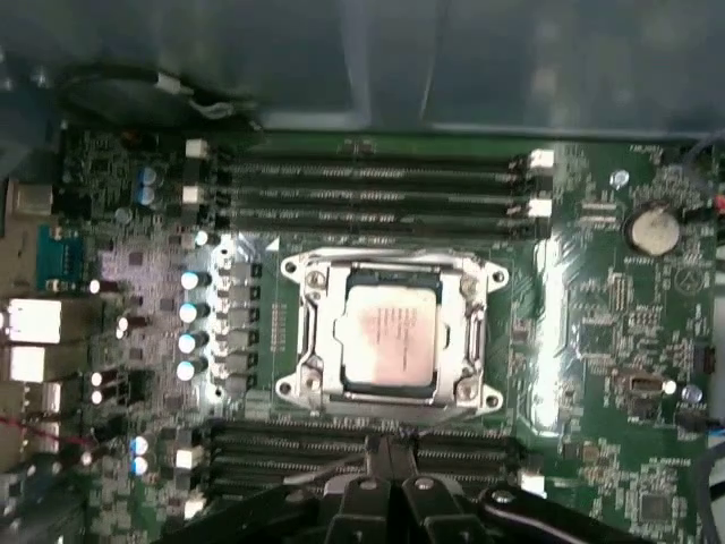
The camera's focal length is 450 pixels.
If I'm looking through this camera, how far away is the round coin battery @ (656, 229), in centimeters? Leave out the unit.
19.5
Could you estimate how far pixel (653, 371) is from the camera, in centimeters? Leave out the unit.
20.1
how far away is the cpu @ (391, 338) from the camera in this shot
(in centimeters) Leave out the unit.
19.9
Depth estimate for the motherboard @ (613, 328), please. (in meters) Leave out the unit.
0.202
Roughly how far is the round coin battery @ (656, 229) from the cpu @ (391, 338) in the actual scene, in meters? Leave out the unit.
0.126
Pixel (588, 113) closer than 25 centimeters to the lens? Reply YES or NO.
YES
